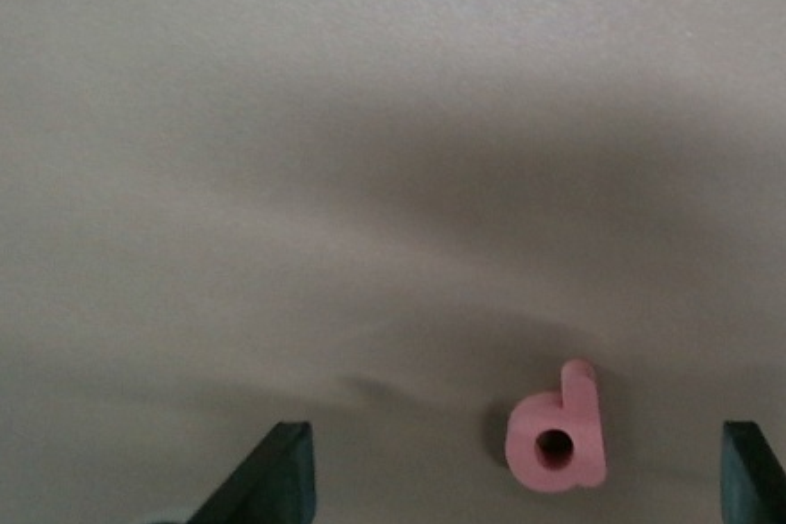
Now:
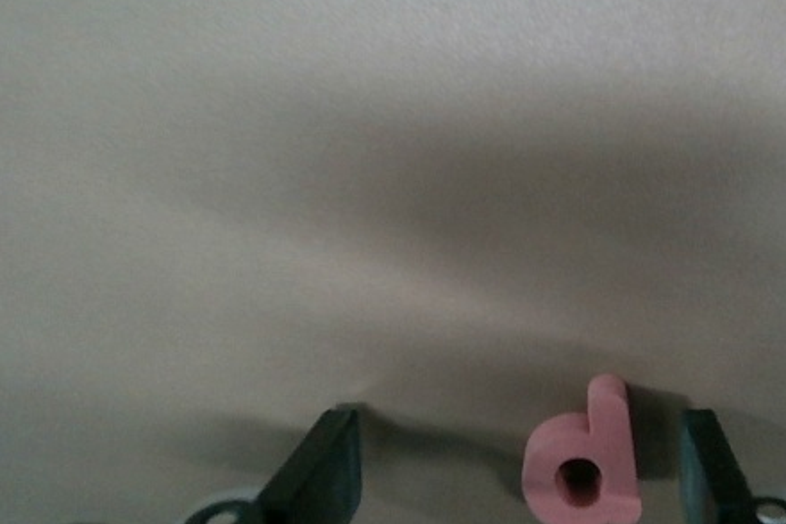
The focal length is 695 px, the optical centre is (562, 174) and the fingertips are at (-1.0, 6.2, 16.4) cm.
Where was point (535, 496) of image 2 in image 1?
[515, 461]
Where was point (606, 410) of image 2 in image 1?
[577, 389]
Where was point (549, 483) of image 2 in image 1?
[528, 451]
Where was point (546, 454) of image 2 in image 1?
[525, 426]
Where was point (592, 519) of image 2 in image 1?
[564, 480]
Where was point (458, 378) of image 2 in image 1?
[442, 350]
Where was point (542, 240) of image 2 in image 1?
[523, 229]
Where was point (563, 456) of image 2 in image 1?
[540, 428]
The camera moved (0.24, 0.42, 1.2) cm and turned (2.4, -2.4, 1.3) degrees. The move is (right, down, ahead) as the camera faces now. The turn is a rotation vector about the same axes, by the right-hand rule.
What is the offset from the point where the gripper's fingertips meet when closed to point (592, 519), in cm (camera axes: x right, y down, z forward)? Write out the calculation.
Same point in image 1: (564, 480)
Lens distortion: small
Without the rotation = (564, 480) rotated by (-2.4, 2.4, -1.3) degrees = (601, 515)
Disparity in x = 601 - 592 = 9 px, too small to triangulate
Depth ~ 14.9 cm
Right of the camera = (x - centre x) * depth / focal length = (592 - 562) * 14.9 / 695 = 0.6 cm
Down from the camera = (y - centre y) * depth / focal length = (519 - 174) * 14.9 / 695 = 7.4 cm
From the fingertips = (right, down, depth) - fingertips = (0.6, 7.4, 14.9) - (-1.0, 6.2, 16.4) = (1.6, 1.2, -1.5) cm
Would the fingertips close on that exact spot? maybe
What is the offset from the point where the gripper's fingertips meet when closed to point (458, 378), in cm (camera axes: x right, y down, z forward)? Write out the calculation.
Same point in image 1: (442, 350)
Lens distortion: small
Without the rotation = (442, 350) rotated by (-2.4, 2.4, -1.3) degrees = (475, 383)
Disparity in x = 475 - 458 = 17 px
Pixels from centre = 475 - 562 = -87 px
Depth = (focal length * move right - pixels from centre * move ahead) / disparity = (695 * 0.24 - (-87) * 1.2) / 17 = (166.8 - (-104.4)) / 17 = 271.2 / 17 = 16.0 cm
Right of the camera = (x - centre x) * depth / focal length = (458 - 562) * 16.0 / 695 = -2.4 cm
Down from the camera = (y - centre y) * depth / focal length = (378 - 174) * 16.0 / 695 = 4.7 cm
From the fingertips = (right, down, depth) - fingertips = (-2.4, 4.7, 16.0) - (-1.0, 6.2, 16.4) = (-1.4, -1.5, -0.4) cm
Would the fingertips close on that exact spot? maybe
